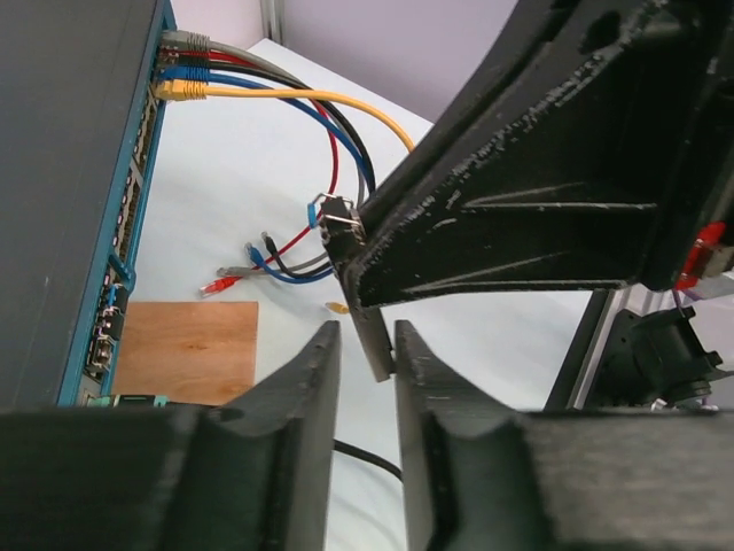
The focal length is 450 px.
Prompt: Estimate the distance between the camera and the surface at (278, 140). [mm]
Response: 681 millimeters

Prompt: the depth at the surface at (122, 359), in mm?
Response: 490 millimeters

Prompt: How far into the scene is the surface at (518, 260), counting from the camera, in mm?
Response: 136 millimeters

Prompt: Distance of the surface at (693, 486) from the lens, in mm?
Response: 31 millimeters

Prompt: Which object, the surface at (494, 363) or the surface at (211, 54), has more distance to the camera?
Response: the surface at (494, 363)

